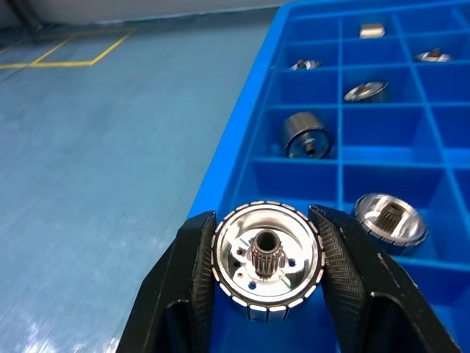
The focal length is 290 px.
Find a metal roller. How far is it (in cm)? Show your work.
Position in the image: (268, 260)
Opposite edges: (228, 214), (305, 299)
Apparent size = √((305 − 228)² + (299 − 214)²) = 115 px
Real size ≈ 3.5 cm
Distance from the camera = focal length × real size / apparent size = 290 × 3.5 / 115 = 8.8 cm
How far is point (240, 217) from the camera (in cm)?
9.7
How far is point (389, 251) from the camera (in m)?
0.142
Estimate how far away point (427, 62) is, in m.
0.210
